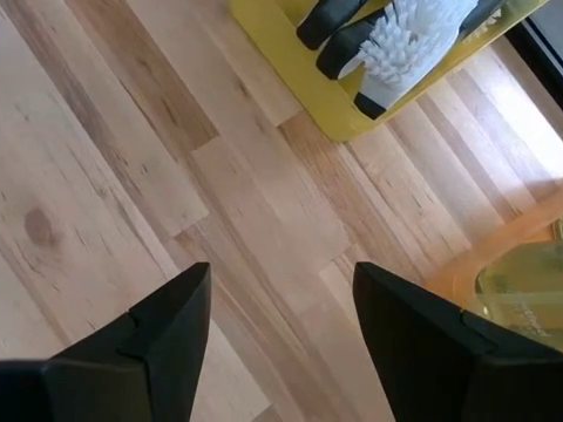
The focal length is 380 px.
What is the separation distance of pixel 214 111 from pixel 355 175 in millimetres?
133

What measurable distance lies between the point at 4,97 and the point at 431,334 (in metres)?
0.33

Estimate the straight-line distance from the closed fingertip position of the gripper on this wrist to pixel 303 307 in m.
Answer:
0.20

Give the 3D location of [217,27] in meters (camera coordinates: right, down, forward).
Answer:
(-0.056, -0.161, 0.329)

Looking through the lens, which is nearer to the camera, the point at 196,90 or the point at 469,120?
the point at 196,90

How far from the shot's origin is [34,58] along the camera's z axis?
0.28 meters

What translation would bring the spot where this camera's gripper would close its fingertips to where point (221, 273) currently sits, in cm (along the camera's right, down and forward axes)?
(-4.9, 2.9, 17.9)

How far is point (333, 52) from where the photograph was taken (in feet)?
0.81

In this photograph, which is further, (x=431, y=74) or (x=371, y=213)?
(x=371, y=213)

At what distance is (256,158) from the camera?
0.32 metres

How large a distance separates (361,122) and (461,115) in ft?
0.51

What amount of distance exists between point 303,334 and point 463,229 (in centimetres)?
17.7

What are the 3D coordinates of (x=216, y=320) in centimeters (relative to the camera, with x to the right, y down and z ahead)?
(-4.9, 8.2, 28.2)

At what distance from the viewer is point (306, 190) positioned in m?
0.32

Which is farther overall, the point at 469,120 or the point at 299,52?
the point at 469,120

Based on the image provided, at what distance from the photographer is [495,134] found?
385mm

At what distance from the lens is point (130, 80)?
0.982ft

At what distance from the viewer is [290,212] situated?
0.31 meters

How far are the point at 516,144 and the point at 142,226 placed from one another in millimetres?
360

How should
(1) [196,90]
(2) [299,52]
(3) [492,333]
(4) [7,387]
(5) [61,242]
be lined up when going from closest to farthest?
1. (4) [7,387]
2. (3) [492,333]
3. (5) [61,242]
4. (2) [299,52]
5. (1) [196,90]

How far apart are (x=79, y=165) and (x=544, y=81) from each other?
45.4cm

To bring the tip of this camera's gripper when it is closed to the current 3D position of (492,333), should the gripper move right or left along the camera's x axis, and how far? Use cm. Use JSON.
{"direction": "right", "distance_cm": 3.4}

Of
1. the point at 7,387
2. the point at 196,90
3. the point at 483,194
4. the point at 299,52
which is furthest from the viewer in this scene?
the point at 483,194

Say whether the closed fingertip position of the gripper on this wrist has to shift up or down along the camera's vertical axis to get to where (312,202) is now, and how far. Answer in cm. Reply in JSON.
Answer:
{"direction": "up", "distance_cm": 2.6}

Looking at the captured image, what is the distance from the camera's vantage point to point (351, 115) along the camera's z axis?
0.28 meters

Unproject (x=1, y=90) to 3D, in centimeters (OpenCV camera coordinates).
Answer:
(-21.3, -9.2, 27.1)

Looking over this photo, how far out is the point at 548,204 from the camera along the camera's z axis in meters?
0.36
